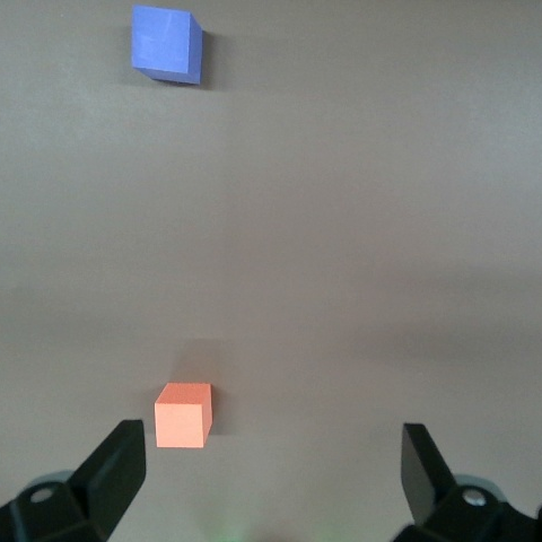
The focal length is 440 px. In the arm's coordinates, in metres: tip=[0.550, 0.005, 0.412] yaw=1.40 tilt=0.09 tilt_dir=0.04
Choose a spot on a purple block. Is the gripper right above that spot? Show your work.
Purple block: at (166, 44)
Going straight down, the gripper lands at: (289, 254)
Offset right in the picture ≈ -0.125 m
Offset up in the picture ≈ 0.234 m
Picture right, in the arm's axes = (cos(yaw), sin(yaw)) = (cos(1.40), sin(1.40)) = (0.170, 0.985)
Picture up, in the arm's axes = (-sin(yaw), cos(yaw)) = (-0.985, 0.170)
Move = offset right × picture right + offset up × picture up = -0.125 × (0.170, 0.985) + 0.234 × (-0.985, 0.170) = (-0.252, -0.083) m
New position = tip + move = (0.550, 0.005) + (-0.252, -0.083) = (0.298, -0.078) m
Length of the move = √((-0.252)² + (-0.083)²) = 0.265 m
Lined up (within 0.02 m)? 0.265 ≥ 0.02, so no
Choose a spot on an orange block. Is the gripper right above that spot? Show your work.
Orange block: at (183, 416)
Going straight down, the gripper lands at: (289, 254)
Offset right in the picture ≈ -0.136 m
Offset up in the picture ≈ -0.198 m
Picture right, in the arm's axes = (cos(yaw), sin(yaw)) = (cos(1.40), sin(1.40)) = (0.170, 0.985)
Picture up, in the arm's axes = (-sin(yaw), cos(yaw)) = (-0.985, 0.170)
Move = offset right × picture right + offset up × picture up = -0.136 × (0.170, 0.985) + (-0.198) × (-0.985, 0.170) = (0.172, -0.168) m
New position = tip + move = (0.550, 0.005) + (0.172, -0.168) = (0.722, -0.163) m
Length of the move = √(0.172² + (-0.168)²) = 0.240 m
Lined up (within 0.02 m)? 0.240 ≥ 0.02, so no
